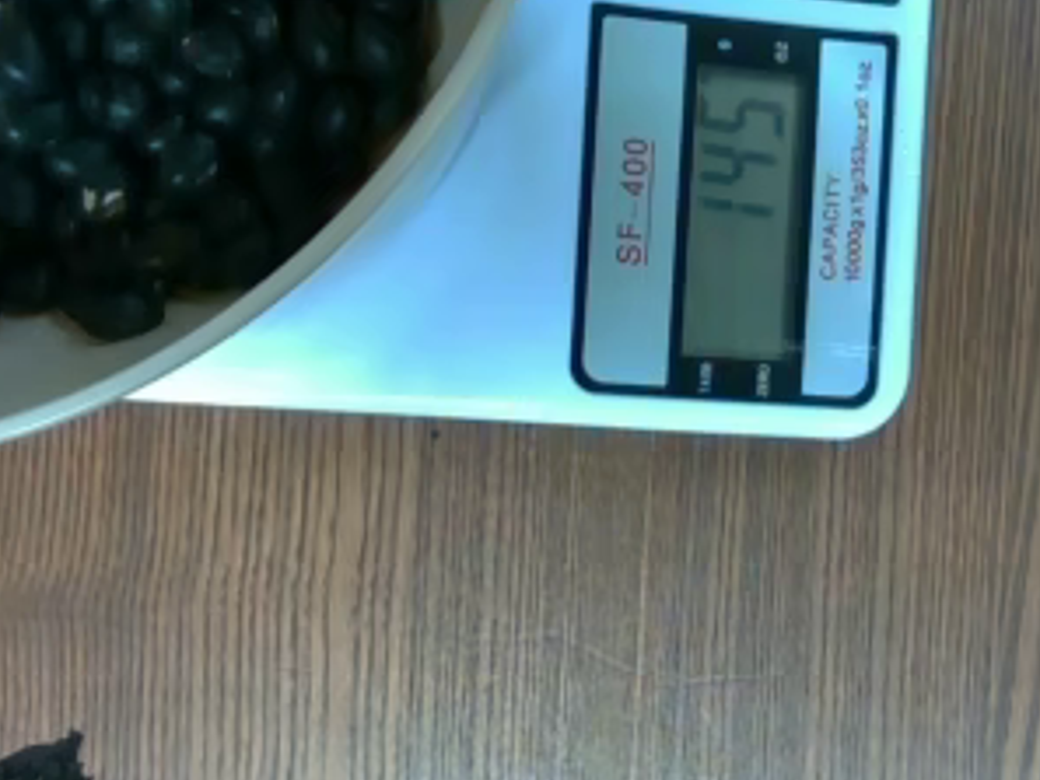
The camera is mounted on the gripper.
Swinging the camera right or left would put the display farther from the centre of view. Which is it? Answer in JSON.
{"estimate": "left"}
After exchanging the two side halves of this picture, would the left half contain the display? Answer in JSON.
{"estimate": "yes"}
